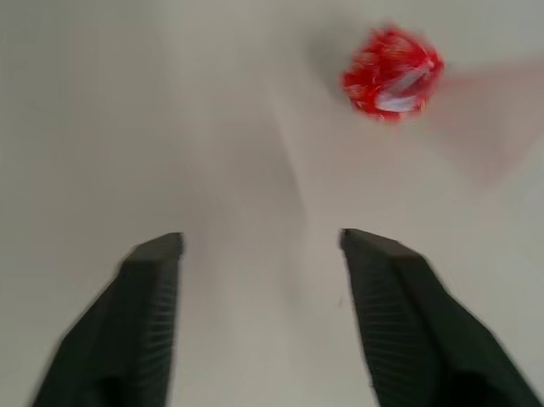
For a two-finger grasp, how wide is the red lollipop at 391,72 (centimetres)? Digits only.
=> 2.9
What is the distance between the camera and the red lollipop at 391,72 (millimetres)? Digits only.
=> 130
